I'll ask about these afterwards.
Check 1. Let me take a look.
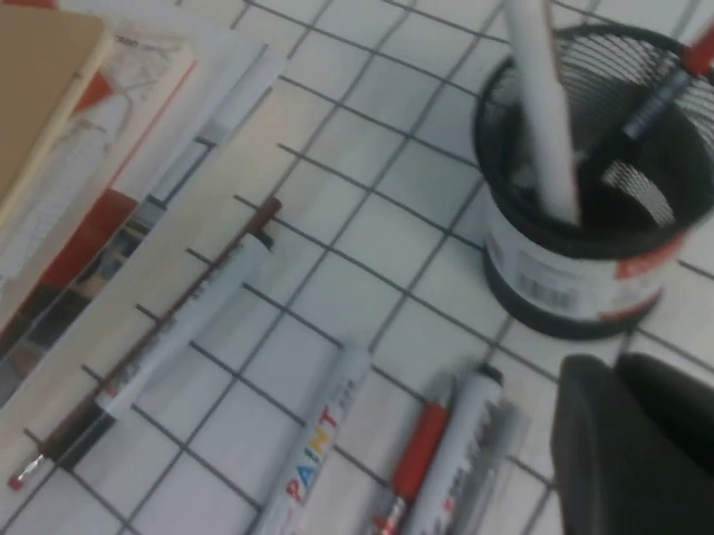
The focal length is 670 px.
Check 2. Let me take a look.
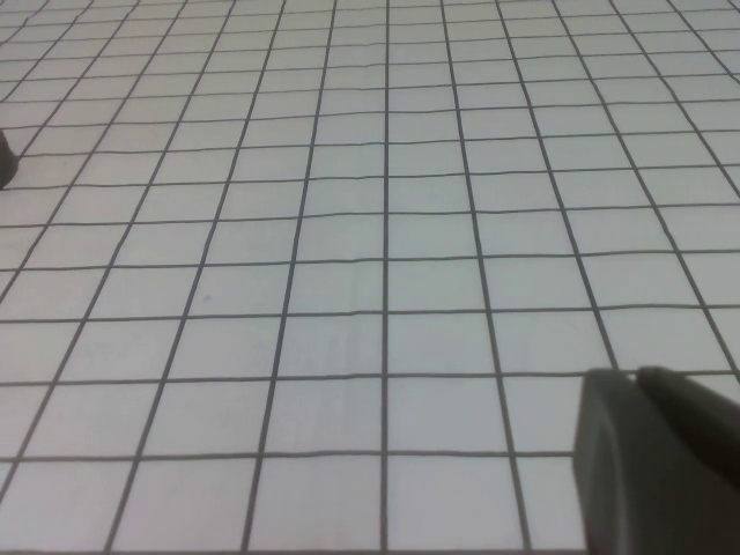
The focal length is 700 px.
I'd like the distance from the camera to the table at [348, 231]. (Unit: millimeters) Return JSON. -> {"value_mm": 369}
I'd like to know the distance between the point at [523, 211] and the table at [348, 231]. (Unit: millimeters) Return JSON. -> {"value_mm": 94}
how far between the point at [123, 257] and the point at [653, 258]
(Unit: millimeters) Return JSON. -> {"value_mm": 265}
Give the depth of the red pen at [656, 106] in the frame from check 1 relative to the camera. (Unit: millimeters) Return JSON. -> {"value_mm": 243}
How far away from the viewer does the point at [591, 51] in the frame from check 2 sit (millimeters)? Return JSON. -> {"value_mm": 514}
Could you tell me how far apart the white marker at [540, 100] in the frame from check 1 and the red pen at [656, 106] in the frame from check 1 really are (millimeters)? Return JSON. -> {"value_mm": 53}
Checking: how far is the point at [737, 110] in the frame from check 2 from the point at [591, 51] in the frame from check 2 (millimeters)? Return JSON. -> {"value_mm": 119}
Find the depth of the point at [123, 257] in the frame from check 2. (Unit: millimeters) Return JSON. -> {"value_mm": 364}
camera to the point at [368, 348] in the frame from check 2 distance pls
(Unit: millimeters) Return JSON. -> {"value_mm": 303}
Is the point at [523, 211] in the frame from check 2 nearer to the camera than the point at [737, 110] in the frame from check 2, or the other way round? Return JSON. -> {"value": "point at [523, 211] in the frame from check 2"}
